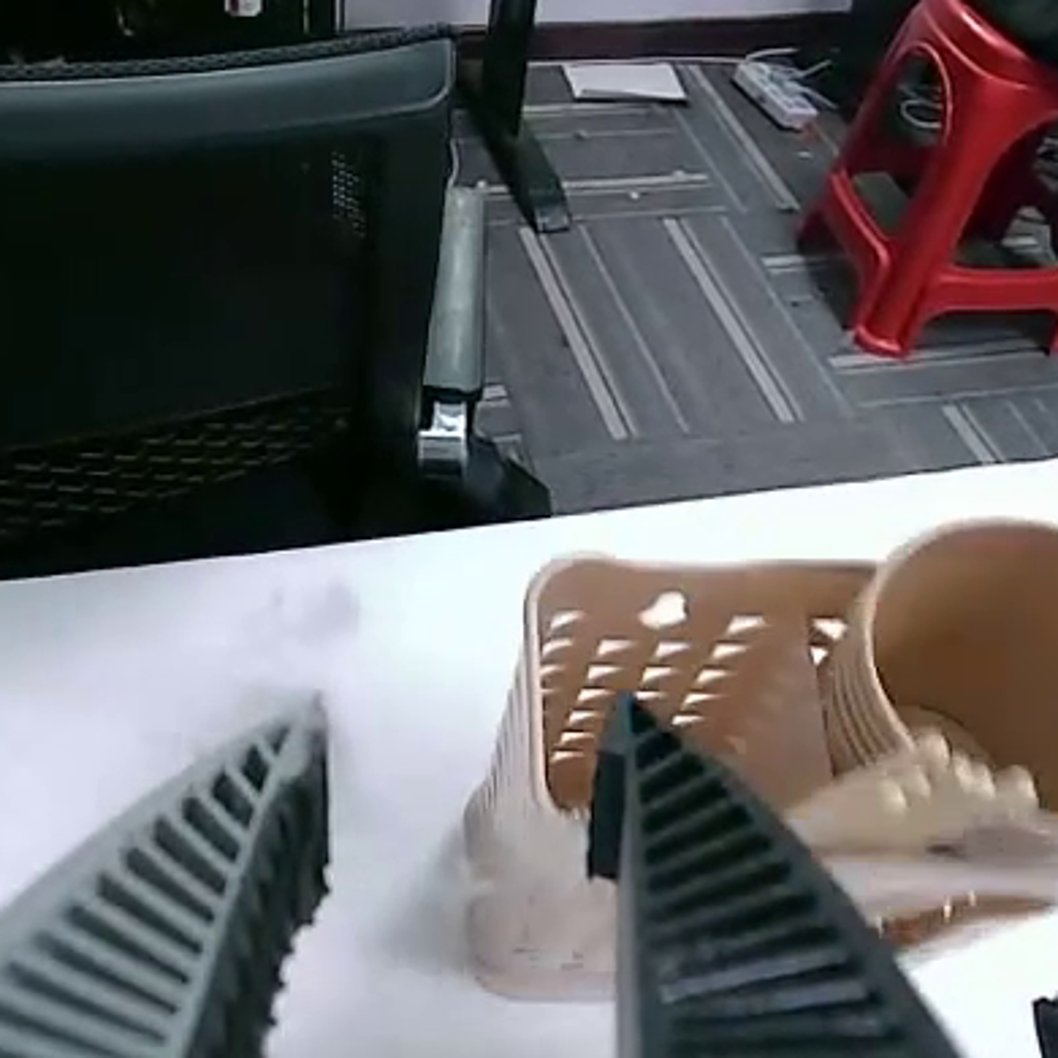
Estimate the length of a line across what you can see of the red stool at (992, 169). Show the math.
True size ≈ 36.6 cm
Edges: (901, 357), (1044, 65)
Size in the image = √((1044 − 901)² + (357 − 65)²) = 325 px
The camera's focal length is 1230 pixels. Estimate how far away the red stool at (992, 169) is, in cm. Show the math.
Distance from the camera = focal length × true size ÷ size in the image = 1230 × 36.6 ÷ 325 = 138.5 cm
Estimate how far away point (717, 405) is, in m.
1.472
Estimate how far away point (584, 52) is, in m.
2.030
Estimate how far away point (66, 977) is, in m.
0.088
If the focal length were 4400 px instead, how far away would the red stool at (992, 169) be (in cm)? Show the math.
Distance from the camera = focal length × true size ÷ size in the image = 4400 × 36.6 ÷ 325 = 495.5 cm
